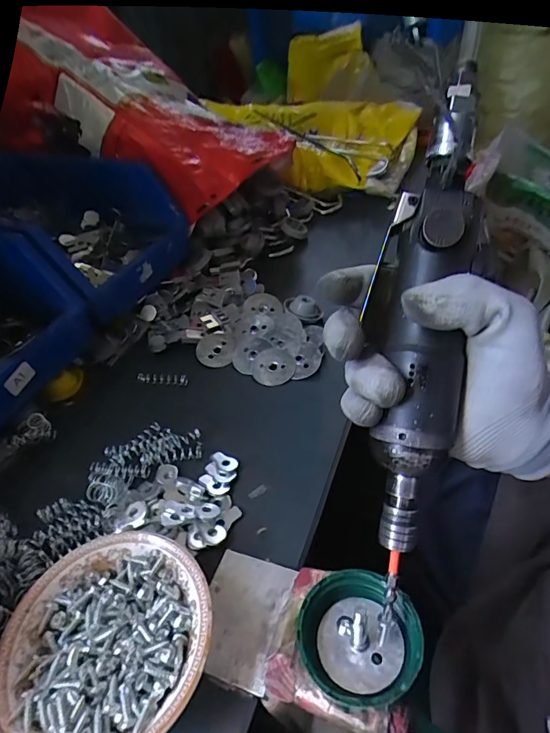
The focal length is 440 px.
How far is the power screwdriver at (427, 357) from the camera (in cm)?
22.0
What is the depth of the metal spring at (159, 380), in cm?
46.8
